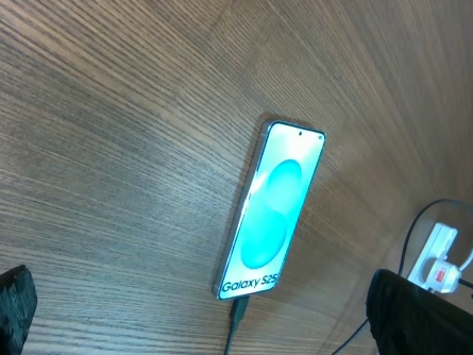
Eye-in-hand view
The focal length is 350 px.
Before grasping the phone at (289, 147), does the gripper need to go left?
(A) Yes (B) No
(B)
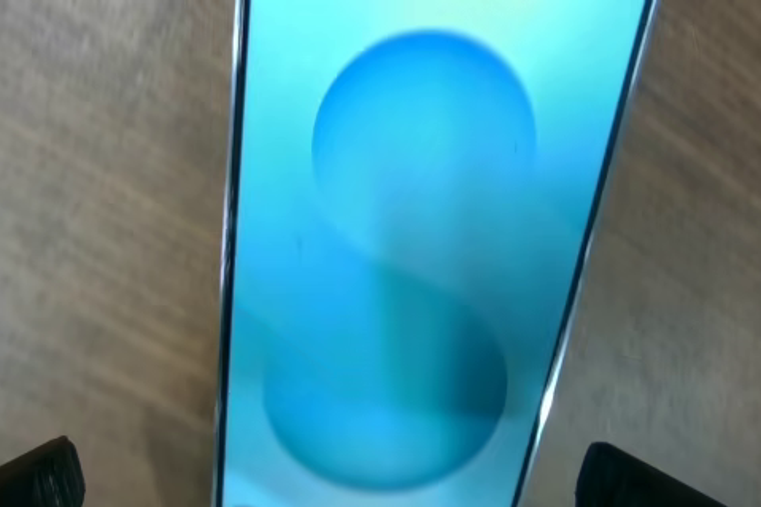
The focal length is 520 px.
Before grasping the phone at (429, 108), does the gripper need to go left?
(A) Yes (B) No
(B)
